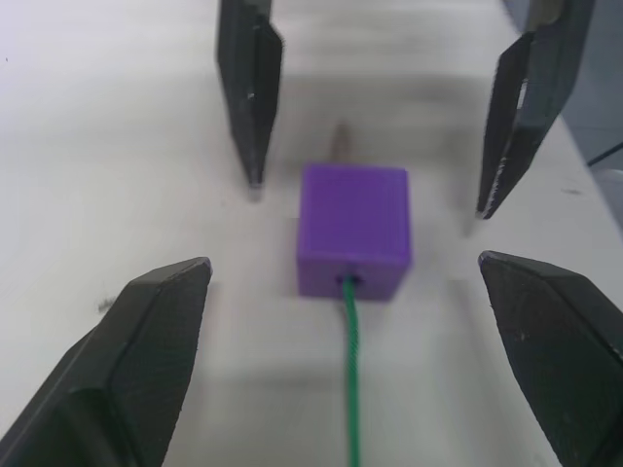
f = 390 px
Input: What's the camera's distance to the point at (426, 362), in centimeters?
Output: 10.4
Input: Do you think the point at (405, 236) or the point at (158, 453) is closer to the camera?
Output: point at (158, 453)
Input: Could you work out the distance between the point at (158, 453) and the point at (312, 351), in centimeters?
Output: 4.7
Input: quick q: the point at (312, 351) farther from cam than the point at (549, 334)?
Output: Yes
